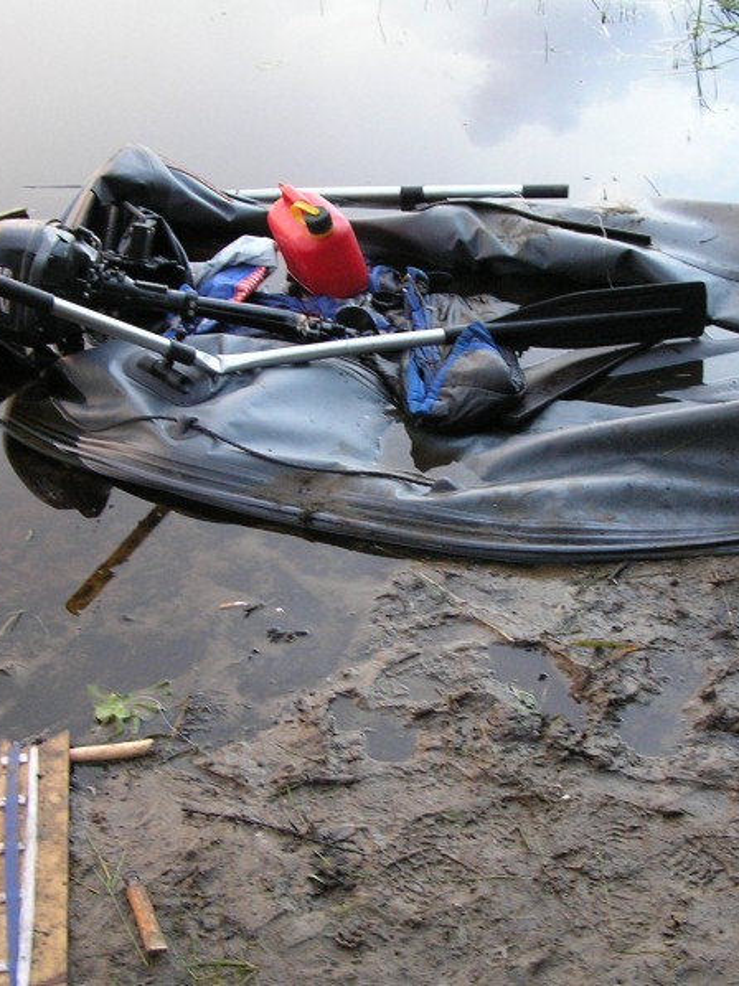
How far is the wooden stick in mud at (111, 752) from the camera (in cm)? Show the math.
Endpoints: (69, 757), (153, 747)
True size ≈ 20.4 cm
Apparent size = √((153 − 69)² + (757 − 747)²) = 85 px
Focal length ≈ 1170 px
Distance = focal length × true size ÷ apparent size = 1170 × 20.4 ÷ 85 = 280.8 cm
